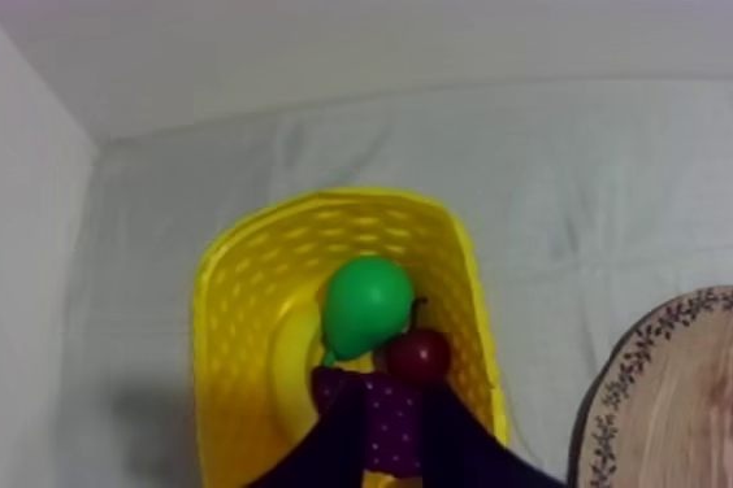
(1) Can you tell whether the small red fruit is broader than 3 cm? Answer yes or no.
Solution: yes
(2) For a 4.1 cm opening, is the pear narrow enough? Answer yes or no.
Solution: no
(3) What's the depth to the small red fruit? Report lengths in centimeters.
Solution: From where the picture was taken, the small red fruit is about 36.1 cm away.
(4) what depth is the banana at
Report lengths in centimeters.
Solution: The banana has a depth from the camera of 39.1 cm.
